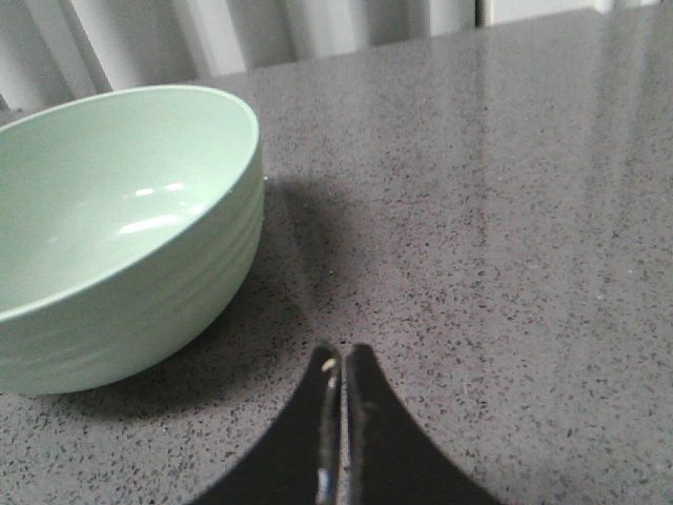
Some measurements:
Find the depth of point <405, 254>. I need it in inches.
12.2 in
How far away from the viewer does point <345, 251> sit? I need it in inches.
12.6 in
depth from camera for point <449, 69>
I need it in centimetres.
50.1 cm
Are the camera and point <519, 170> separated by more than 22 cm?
yes
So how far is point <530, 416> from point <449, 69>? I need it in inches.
14.6 in
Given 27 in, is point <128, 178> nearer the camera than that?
yes
